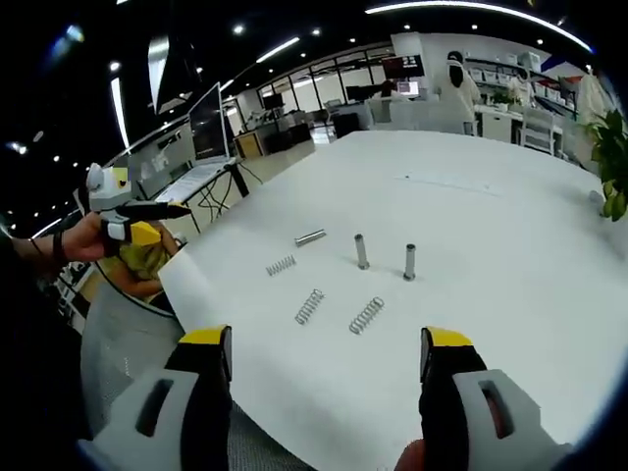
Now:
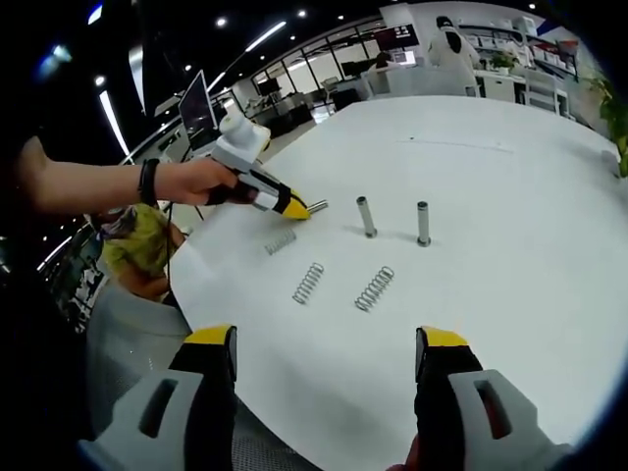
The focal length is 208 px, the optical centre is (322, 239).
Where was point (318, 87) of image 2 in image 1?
[320, 108]
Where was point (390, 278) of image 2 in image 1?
[379, 307]
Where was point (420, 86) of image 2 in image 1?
[420, 120]
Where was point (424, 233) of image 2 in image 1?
[410, 269]
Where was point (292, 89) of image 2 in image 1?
[295, 107]
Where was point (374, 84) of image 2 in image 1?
[376, 113]
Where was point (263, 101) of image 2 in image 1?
[265, 115]
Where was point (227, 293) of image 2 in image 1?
[226, 308]
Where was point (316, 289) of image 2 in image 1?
[315, 312]
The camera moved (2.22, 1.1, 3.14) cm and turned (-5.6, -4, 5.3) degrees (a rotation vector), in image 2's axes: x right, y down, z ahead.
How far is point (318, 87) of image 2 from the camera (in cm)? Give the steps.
In image 1: (320, 108)
Lens distortion: too large to triangulate
Estimated depth ≈ 449.8 cm
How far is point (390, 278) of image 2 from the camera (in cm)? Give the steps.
In image 1: (379, 307)
Lens distortion: small
Corrected for the turn = (379, 307) rotated by (5.6, 4, -5.3) degrees = (398, 280)
Disparity in x = 398 − 390 = 8 px, too small to triangulate
Estimated depth ≈ 21.7 cm
